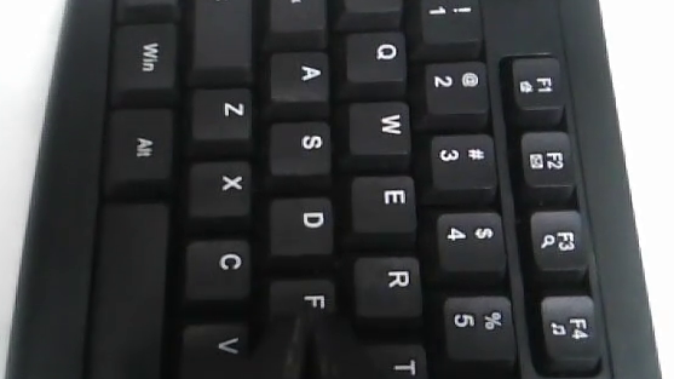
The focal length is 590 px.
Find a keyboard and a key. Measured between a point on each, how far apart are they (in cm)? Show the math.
Keyboard: at (372, 141), depth ≈ 14.0 cm
Key: at (144, 47), depth ≈ 15.0 cm
Gap across the image ≈ 6.1 cm
Depth gap = 15.0 − 14.0 = 1.0 cm
Straight-line distance = √(gap across the image² + depth gap²) = √(6.1² + 1.0²) = 6.2 cm
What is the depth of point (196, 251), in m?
0.14
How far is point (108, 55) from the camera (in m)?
0.15
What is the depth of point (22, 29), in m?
0.17
